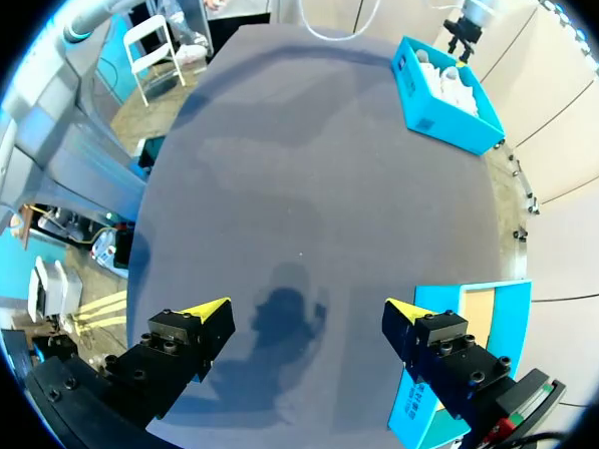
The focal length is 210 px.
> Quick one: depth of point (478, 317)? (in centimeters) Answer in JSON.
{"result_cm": 36.4}
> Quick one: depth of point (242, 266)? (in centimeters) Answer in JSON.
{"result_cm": 38.6}
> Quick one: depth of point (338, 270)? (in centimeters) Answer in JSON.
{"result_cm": 39.0}
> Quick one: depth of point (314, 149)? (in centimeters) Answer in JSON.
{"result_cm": 45.0}
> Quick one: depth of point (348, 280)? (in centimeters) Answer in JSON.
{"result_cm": 38.6}
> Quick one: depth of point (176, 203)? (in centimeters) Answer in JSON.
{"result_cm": 41.2}
